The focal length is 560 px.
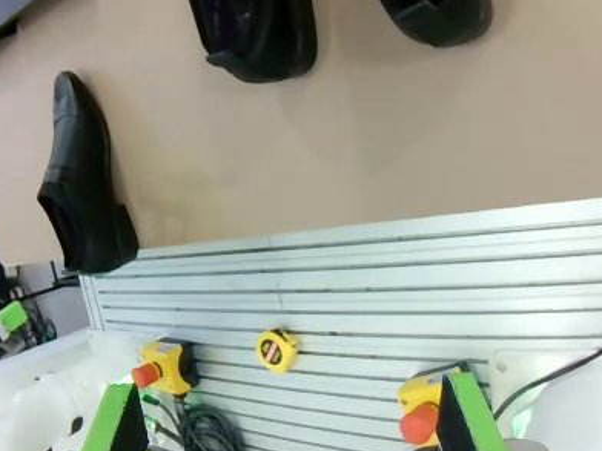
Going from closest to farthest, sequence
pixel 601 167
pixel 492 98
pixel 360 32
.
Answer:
1. pixel 601 167
2. pixel 492 98
3. pixel 360 32

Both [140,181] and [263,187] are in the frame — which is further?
[140,181]

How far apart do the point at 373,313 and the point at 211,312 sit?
0.29 metres

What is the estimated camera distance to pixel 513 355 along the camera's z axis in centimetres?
58.5

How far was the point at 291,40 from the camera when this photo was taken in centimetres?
45.6

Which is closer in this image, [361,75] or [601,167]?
[601,167]

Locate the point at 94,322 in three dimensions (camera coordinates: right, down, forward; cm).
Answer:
(-42.4, 20.1, 108.4)

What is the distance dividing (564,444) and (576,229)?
0.22 meters

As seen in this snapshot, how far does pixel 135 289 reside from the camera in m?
0.97

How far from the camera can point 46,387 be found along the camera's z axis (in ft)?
2.82

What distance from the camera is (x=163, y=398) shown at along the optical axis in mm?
943

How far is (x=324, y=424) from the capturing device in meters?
0.78

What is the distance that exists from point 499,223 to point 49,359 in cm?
185.1

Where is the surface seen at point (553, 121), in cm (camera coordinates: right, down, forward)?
(19.1, -7.8, 38.9)

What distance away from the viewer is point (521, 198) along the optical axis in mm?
417

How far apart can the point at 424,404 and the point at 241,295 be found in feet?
1.09

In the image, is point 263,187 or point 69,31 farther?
point 69,31

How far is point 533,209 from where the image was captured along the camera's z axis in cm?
54.3

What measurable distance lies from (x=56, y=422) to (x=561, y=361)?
0.77 metres

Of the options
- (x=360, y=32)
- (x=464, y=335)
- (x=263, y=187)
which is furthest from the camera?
(x=464, y=335)

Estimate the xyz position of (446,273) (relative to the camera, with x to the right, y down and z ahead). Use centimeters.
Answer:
(16.4, 5.4, 61.7)

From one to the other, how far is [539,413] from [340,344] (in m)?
0.28

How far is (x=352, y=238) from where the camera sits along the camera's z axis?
682mm
